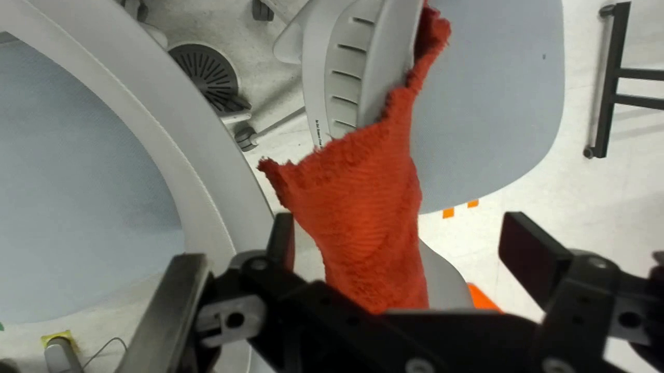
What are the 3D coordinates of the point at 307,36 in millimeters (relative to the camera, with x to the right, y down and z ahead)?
(-36, -232, 587)

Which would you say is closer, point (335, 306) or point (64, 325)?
point (335, 306)

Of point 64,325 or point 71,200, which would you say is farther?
point 64,325

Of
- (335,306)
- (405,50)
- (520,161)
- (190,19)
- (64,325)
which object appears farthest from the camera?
(64,325)

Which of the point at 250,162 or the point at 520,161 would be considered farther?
the point at 250,162

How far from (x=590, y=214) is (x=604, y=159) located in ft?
0.823

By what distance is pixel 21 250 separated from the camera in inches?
25.97

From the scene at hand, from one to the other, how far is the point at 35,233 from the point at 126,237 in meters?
0.143

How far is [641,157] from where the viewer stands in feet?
5.306

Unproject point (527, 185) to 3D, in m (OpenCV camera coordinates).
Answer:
(0.773, -0.005, 1.499)

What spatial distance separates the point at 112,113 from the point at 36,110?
102 mm

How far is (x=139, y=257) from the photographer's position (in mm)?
712

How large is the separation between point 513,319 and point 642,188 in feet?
6.842

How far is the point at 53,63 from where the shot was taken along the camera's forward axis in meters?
0.567

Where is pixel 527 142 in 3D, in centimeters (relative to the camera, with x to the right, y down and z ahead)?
(40.2, -8.9, 77.7)

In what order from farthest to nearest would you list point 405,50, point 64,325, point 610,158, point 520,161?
point 610,158 → point 64,325 → point 520,161 → point 405,50

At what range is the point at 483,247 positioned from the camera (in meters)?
1.570

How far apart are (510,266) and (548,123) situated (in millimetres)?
743

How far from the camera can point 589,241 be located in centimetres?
173.2

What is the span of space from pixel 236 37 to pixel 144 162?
0.545 meters

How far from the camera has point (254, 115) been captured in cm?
115.0

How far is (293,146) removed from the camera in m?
1.214

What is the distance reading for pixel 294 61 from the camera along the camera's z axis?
66.7 centimetres
